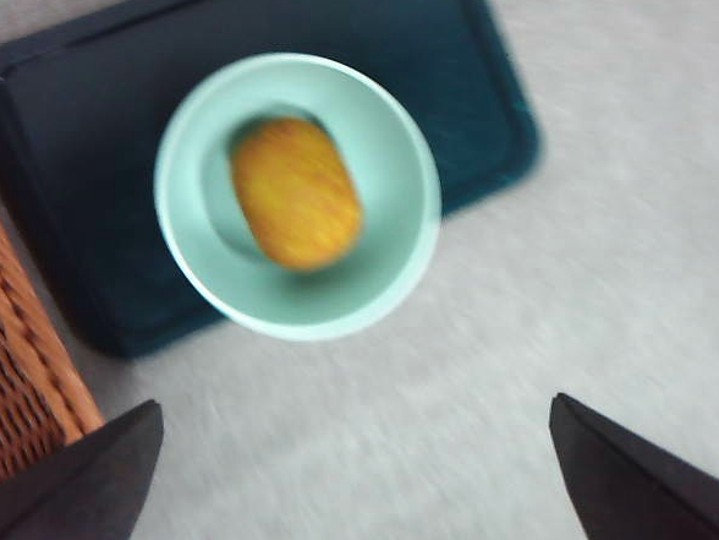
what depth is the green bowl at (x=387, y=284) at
The distance between the lens and the green bowl at (x=387, y=284) is 26 centimeters.
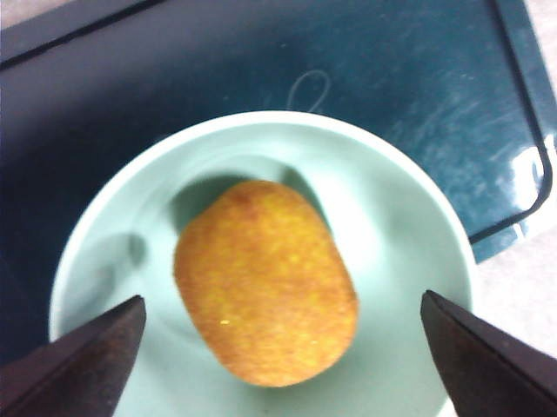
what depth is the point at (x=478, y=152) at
The distance between the lens and the point at (x=478, y=152) is 18 centimeters.
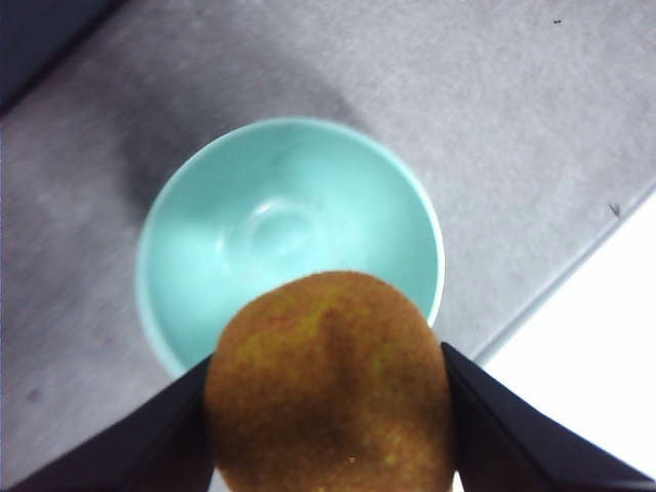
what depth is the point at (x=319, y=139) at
The distance between the lens and the point at (x=319, y=139) is 20 centimeters.
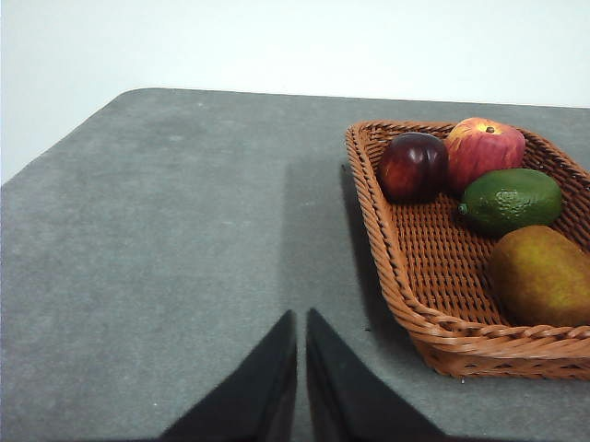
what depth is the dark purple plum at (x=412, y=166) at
The distance between the lens and the dark purple plum at (x=412, y=166) is 36 centimeters.
